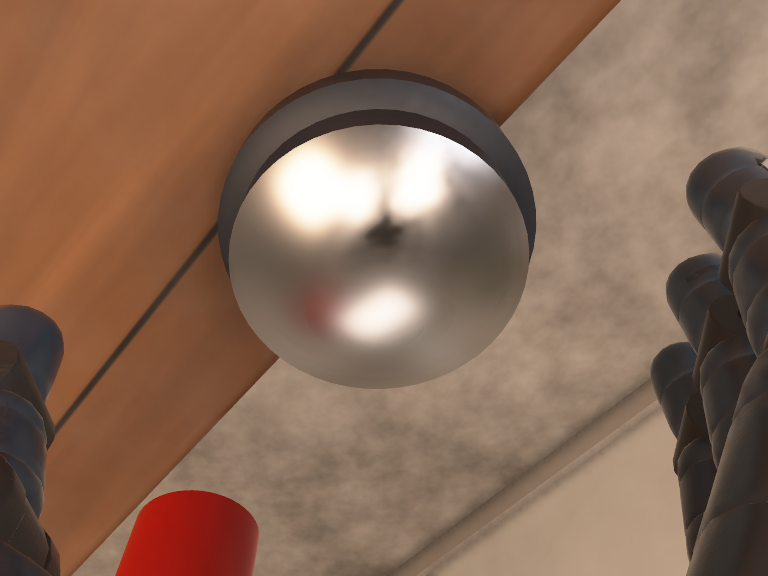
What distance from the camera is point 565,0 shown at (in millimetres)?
174

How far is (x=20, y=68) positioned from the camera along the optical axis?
0.178m

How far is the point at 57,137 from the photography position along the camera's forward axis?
0.189 m

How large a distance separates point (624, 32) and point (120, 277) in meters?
0.987

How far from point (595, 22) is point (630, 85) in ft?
3.115

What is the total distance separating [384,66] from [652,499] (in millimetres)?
1234

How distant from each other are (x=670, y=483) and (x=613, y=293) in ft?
1.238

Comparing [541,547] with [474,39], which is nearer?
[474,39]

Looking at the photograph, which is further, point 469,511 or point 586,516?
point 469,511

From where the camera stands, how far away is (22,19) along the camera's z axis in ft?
0.564

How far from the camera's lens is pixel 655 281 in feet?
4.002

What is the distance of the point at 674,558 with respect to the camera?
1.096 meters

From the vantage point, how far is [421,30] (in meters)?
0.177

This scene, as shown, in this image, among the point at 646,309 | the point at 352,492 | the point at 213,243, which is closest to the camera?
the point at 213,243

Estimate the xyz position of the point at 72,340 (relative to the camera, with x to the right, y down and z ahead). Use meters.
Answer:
(-0.114, 0.019, 0.227)

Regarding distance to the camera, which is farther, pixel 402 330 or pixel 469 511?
pixel 469 511

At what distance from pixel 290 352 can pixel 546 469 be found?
1366 mm

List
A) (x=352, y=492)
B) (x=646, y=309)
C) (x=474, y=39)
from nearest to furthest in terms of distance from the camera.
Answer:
(x=474, y=39)
(x=646, y=309)
(x=352, y=492)

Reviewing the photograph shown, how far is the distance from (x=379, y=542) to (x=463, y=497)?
0.261m

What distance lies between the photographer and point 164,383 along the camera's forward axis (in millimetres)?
238

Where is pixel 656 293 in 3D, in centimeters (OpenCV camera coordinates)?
(54.2, 1.1, 123.4)

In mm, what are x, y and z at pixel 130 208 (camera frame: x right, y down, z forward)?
(-82, -26, 201)

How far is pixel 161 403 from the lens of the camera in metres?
0.243
